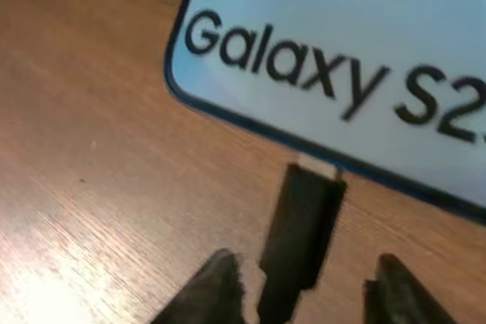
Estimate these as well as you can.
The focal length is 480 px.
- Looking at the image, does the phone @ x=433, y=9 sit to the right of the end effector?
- yes
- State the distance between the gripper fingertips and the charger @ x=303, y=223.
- 0.024 m
